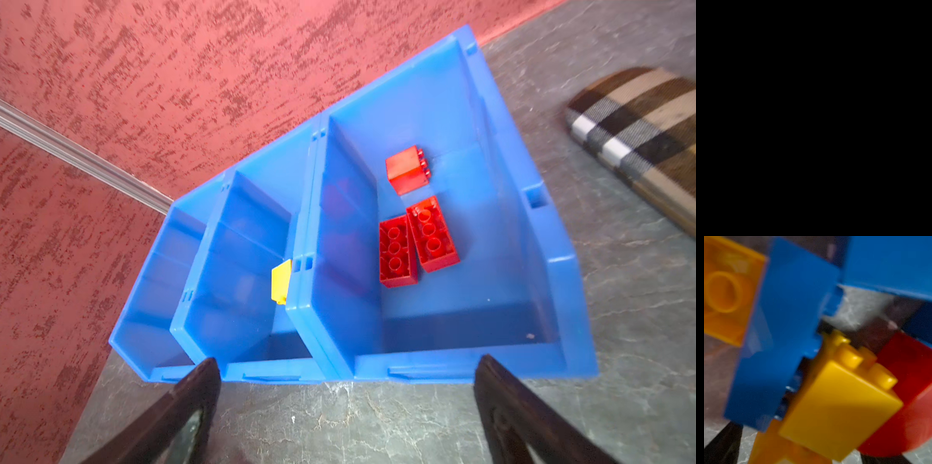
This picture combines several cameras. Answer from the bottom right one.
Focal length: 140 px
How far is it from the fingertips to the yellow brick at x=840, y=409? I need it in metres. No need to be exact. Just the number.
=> 0.05
